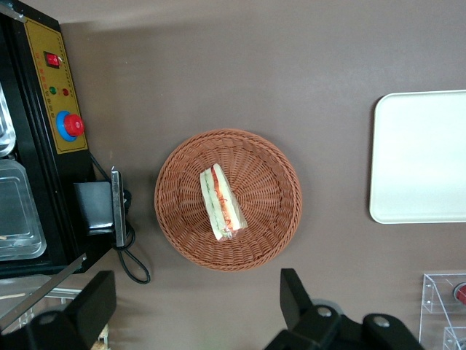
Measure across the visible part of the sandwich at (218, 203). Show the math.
True span: about 5.8 cm
Opposite edges: (206, 209), (234, 196)
Span in pixels = sqrt((234 - 206)^2 + (209 - 196)^2) = 31 px
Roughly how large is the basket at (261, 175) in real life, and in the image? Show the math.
True span: about 29.0 cm
Opposite edges: (154, 200), (301, 200)
Span in pixels = 301 - 154 = 147 px
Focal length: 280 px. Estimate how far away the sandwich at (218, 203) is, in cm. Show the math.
Depth = focal length * true span / span in pixels = 280 * 5.8 / 31 = 52.4 cm
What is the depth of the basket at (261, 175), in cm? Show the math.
Depth = focal length * true span / span in pixels = 280 * 29.0 / 147 = 55.2 cm
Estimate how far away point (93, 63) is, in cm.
57.2
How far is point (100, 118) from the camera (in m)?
0.595
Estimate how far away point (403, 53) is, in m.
0.531
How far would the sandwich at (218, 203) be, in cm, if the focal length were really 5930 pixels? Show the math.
Depth = focal length * true span / span in pixels = 5930 * 5.8 / 31 = 1109.5 cm
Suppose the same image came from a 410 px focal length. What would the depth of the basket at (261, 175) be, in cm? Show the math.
Depth = focal length * true span / span in pixels = 410 * 29.0 / 147 = 80.9 cm
